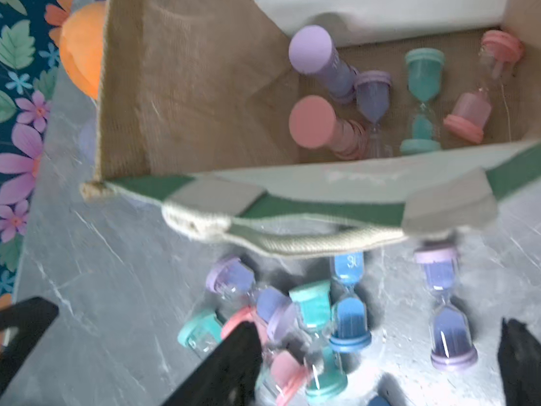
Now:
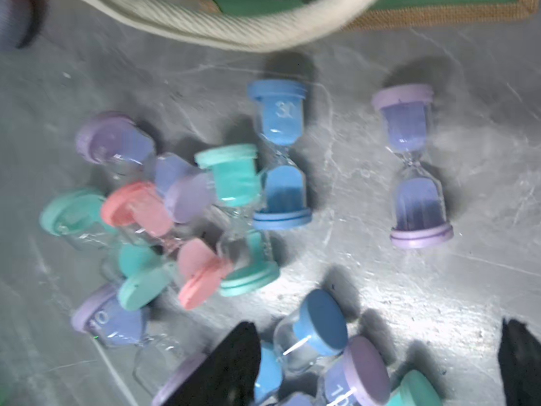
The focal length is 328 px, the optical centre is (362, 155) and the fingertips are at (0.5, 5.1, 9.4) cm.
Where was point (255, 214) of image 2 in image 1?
[331, 338]
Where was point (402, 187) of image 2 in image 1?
[437, 318]
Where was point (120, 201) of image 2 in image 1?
[234, 324]
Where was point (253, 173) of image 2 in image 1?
[328, 303]
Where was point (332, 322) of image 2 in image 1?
out of view
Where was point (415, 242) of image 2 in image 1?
[449, 366]
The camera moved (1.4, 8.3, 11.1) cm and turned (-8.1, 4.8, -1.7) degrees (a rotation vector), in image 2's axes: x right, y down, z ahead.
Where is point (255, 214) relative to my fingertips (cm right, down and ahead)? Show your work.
In image 1: (331, 338)
Lens distortion: small, but non-square pixels can throw off triangulation
Depth ≈ 24.6 cm
Right of the camera ≈ -8.1 cm
Down from the camera ≈ 4.2 cm
From the fingertips = (right, down, depth) - fingertips = (-8.1, 4.2, 24.6) - (0.5, 5.1, 9.4) = (-8.6, -0.9, 15.2) cm
Is that point where the fingertips would close? no
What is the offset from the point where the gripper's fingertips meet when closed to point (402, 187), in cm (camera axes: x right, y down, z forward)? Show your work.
In image 1: (437, 318)
Lens distortion: small, but non-square pixels can throw off triangulation
Depth ≈ 24.5 cm
Right of the camera ≈ 3.0 cm
Down from the camera ≈ 2.2 cm
From the fingertips = (right, down, depth) - fingertips = (3.0, 2.2, 24.5) - (0.5, 5.1, 9.4) = (2.5, -2.9, 15.1) cm
Is that point where the fingertips would close? no
